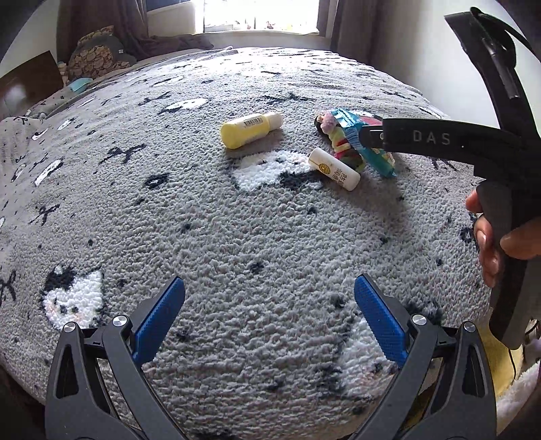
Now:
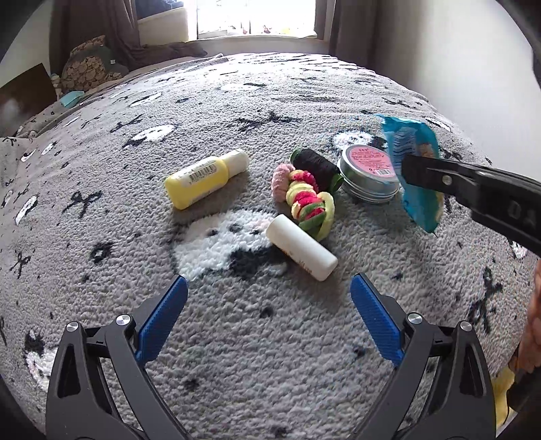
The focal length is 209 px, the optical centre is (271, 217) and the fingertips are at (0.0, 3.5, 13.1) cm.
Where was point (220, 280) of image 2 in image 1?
[274, 189]
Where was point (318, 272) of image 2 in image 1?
[347, 184]
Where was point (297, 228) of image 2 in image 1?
[330, 155]
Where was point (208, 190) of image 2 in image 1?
[256, 135]
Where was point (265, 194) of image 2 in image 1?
[297, 142]
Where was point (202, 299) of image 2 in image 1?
[261, 201]
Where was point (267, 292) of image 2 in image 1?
[310, 199]
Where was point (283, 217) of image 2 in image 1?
[320, 149]
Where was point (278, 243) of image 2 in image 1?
[318, 164]
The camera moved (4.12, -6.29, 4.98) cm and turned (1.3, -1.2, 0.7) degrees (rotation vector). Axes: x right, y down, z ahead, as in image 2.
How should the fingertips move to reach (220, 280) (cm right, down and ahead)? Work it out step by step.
Same point in image 1: (274, 189)
Lens distortion: small
Without the rotation = (274, 189) rotated by (-1.3, 1.2, -0.7) degrees = (278, 194)
Disparity in y = 194 - 280 = -86 px
Pixels from centre = 194 - 217 = -23 px
Depth = (focal length · move down - pixels from centre · move ahead) / disparity = (209 · (-6.29) - (-23) · 4.98) / (-86) = (-1314.61 - (-114.54)) / (-86) = -1200.07 / (-86) = 14.0 cm
Right of the camera ≈ -3.6 cm
Down from the camera ≈ 4.4 cm
Offset = (right, down, depth) - fingertips = (-3.6, 4.4, 14.0) - (0.0, 3.5, 13.1) = (-3.6, 0.9, 0.9) cm
Between the fingers? maybe
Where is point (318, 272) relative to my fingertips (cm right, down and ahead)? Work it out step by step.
Same point in image 1: (347, 184)
Lens distortion: small
Without the rotation = (347, 184) rotated by (-1.3, 1.2, -0.7) degrees = (351, 188)
Disparity in y = 188 - 272 = -84 px
Pixels from centre = 188 - 217 = -29 px
Depth = (focal length · move down - pixels from centre · move ahead) / disparity = (209 · (-6.29) - (-29) · 4.98) / (-84) = (-1314.61 - (-144.42)) / (-84) = -1170.19 / (-84) = 13.9 cm
Right of the camera ≈ 3.3 cm
Down from the camera ≈ 3.8 cm
Offset = (right, down, depth) - fingertips = (3.3, 3.8, 13.9) - (0.0, 3.5, 13.1) = (3.3, 0.3, 0.8) cm
Between the fingers? maybe
